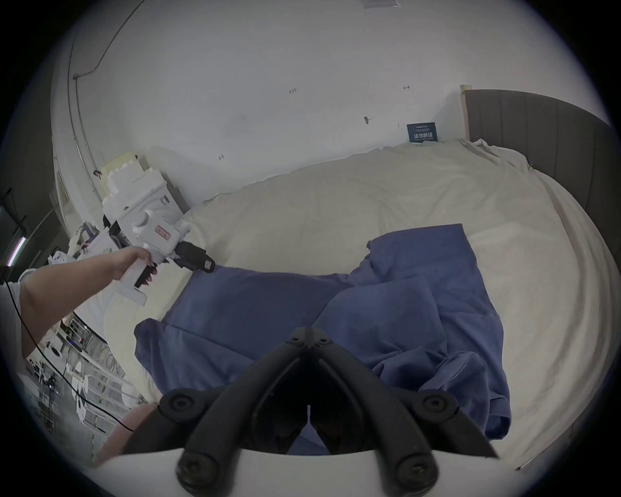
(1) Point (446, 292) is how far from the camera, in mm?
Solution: Depth: 189 mm.
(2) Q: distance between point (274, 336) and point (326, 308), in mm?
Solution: Around 85 mm, point to point.
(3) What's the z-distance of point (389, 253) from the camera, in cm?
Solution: Roughly 27.3 cm from the viewpoint.
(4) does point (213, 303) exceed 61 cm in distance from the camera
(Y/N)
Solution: N
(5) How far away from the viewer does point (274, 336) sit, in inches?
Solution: Its depth is about 9.4 in.
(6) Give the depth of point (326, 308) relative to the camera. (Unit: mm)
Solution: Close to 248 mm.
